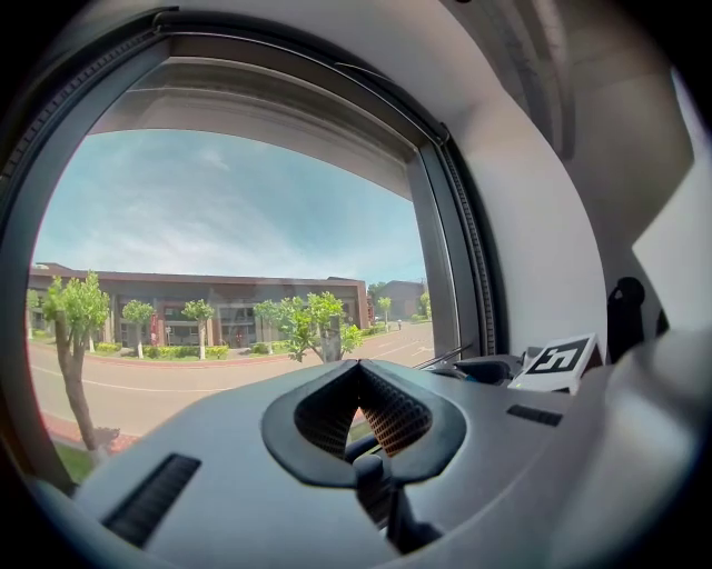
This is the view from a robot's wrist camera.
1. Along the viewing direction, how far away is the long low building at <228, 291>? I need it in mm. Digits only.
260
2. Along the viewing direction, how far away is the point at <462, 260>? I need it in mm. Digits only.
382
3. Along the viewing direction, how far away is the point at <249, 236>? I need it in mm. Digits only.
280
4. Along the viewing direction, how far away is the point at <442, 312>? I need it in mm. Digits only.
441
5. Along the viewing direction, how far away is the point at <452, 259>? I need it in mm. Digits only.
403
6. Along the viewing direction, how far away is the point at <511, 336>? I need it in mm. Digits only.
298
